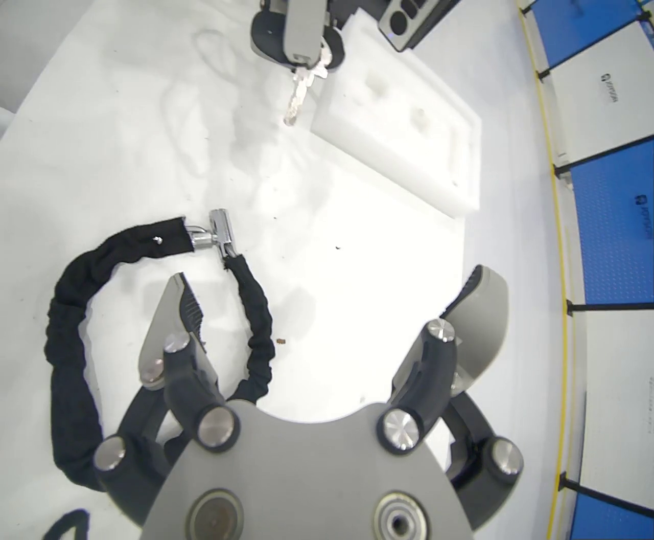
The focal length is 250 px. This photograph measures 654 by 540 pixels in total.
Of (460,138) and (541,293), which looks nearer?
(460,138)

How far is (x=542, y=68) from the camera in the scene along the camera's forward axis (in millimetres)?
2491

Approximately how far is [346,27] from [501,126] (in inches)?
90.39

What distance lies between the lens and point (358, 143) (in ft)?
1.04

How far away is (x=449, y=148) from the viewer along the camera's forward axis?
38.6 centimetres

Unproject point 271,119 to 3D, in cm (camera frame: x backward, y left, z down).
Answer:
(-29.5, 5.3, -17.5)

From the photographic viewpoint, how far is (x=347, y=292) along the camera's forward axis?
1.037ft

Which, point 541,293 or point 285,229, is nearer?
point 285,229

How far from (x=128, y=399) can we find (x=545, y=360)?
8.160 ft

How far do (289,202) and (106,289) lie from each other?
19.6 cm

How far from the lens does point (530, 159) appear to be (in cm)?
203.1

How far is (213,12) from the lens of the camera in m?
0.28

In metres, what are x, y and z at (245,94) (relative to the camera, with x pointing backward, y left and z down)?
(-0.283, 0.082, -0.200)

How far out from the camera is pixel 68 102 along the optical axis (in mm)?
206

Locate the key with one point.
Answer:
(297, 98)

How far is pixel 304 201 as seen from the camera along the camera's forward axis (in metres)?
0.30

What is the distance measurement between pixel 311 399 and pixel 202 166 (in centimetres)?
28.1

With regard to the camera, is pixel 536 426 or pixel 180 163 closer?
pixel 180 163
